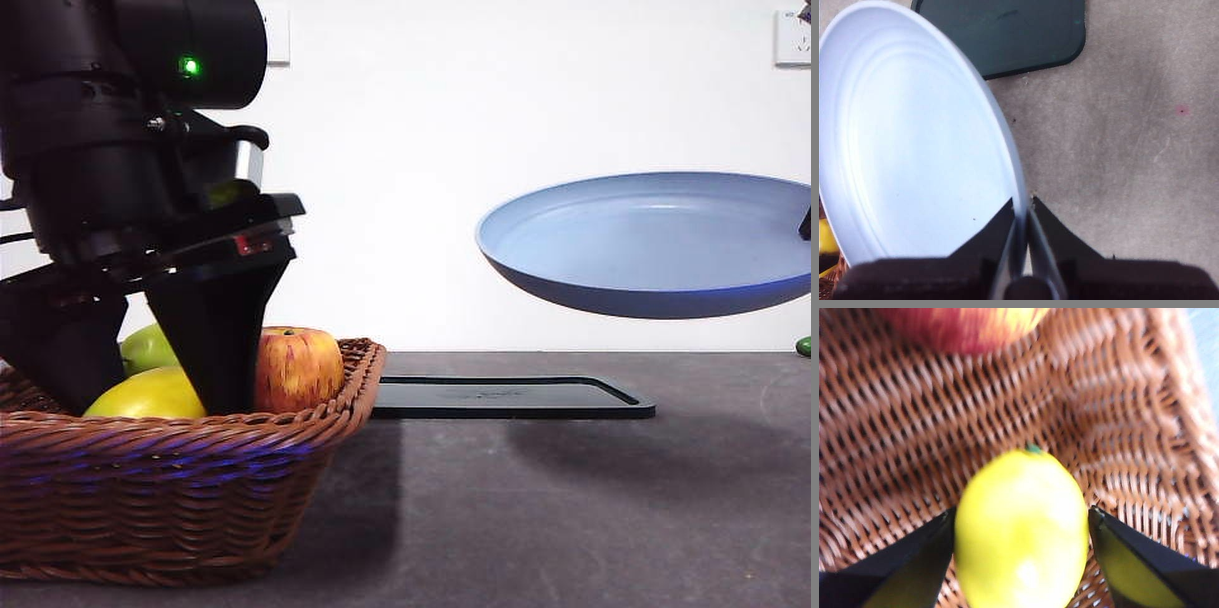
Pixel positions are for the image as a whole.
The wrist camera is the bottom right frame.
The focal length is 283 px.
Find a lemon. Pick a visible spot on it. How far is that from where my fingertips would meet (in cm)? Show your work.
Where the fingertips would meet: at (1023, 515), depth ≈ 13.3 cm
Lemon: at (1022, 529), depth ≈ 10.5 cm
Ahead = object depth - fingertip depth = 10.5 - 13.3 = -2.8 cm
Right of the fingertips ≈ 0.0 cm
Down from the fingertips ≈ 0.0 cm
Straight-line distance = √(ahead² + right² + down²) = √((-2.8)² + 0.0² + 0.0²) = 2.8 cm
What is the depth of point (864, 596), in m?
0.067
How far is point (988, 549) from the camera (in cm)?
10.5
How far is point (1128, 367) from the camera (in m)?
0.118
